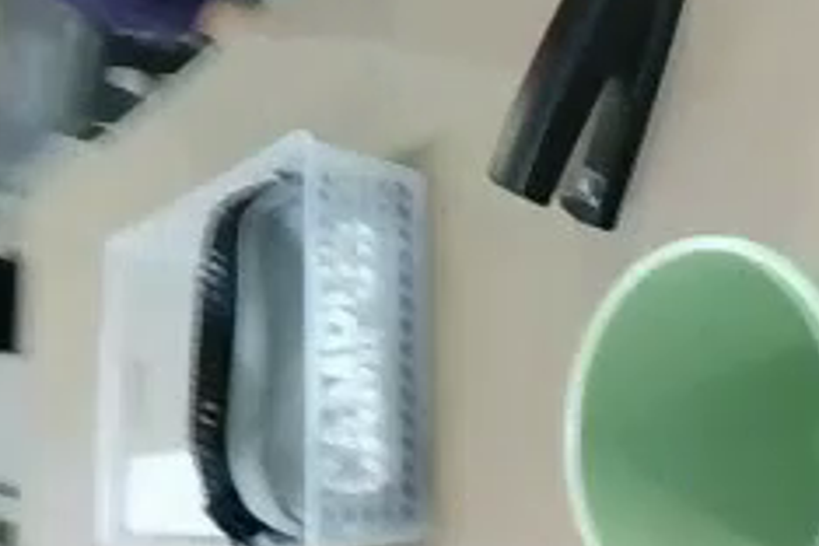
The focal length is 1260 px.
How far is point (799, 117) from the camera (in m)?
0.441
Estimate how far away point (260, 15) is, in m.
0.872
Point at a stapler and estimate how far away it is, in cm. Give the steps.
Pixel: (589, 85)
Edge pixels: (533, 56), (656, 97)
Apparent span = sqrt((656 - 533)^2 + (97 - 56)^2) = 130 px
Real span ≈ 5.5 cm
Depth = focal length * real span / apparent span = 1260 * 5.5 / 130 = 53.3 cm
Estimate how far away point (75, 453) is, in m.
1.106
